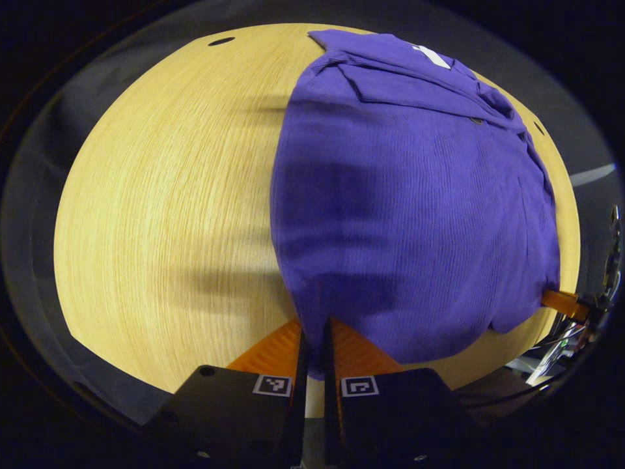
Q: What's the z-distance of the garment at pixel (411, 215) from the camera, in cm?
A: It's 15.0 cm away.
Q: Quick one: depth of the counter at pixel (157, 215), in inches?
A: Its depth is about 5.8 in.
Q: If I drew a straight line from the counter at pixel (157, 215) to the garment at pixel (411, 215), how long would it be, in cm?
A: About 21.6 cm.
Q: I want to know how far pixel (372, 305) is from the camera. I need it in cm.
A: Maybe 14.0 cm.
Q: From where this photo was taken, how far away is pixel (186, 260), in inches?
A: Pixel (186, 260) sits about 5.7 in away.
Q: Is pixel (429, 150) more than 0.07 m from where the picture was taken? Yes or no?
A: yes
